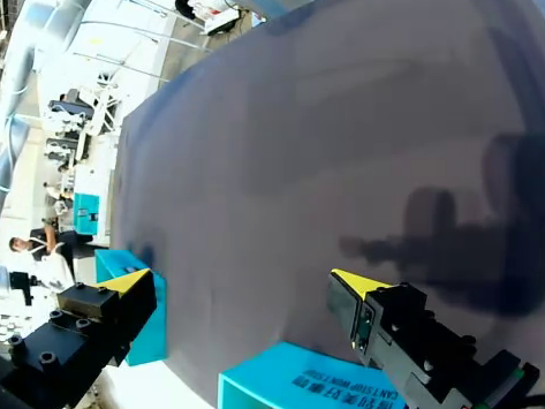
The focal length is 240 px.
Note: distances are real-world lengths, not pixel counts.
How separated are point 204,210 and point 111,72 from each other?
5.147 meters

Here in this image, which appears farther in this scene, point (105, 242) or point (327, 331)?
point (105, 242)

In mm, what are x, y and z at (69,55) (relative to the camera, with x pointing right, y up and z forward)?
(-3537, 2589, 2562)

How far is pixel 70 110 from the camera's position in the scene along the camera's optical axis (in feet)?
9.103

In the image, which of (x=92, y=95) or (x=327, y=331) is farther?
(x=92, y=95)

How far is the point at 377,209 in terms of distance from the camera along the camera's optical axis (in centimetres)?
30.6

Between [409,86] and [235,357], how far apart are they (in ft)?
1.905

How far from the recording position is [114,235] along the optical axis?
97.8cm

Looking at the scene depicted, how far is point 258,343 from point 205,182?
0.364 meters

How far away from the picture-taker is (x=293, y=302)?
37.6 cm

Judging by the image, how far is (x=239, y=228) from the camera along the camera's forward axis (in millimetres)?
462

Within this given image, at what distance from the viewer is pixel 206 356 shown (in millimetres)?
503

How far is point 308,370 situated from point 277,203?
273 mm

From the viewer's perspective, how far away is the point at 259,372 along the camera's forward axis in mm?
278

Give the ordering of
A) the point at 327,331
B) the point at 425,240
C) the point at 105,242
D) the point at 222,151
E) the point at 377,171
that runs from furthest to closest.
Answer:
the point at 105,242
the point at 222,151
the point at 327,331
the point at 377,171
the point at 425,240

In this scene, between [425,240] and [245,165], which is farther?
[245,165]

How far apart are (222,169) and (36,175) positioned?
718.3 centimetres

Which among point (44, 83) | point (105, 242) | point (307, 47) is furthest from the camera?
point (44, 83)

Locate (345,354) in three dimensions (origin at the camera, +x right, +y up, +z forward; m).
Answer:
(0.116, -0.228, 0.310)

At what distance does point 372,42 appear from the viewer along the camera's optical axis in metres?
0.302

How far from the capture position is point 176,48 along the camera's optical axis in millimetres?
2386

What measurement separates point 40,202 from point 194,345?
7.306m

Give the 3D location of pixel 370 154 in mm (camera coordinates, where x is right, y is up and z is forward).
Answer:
(137, 65, 313)
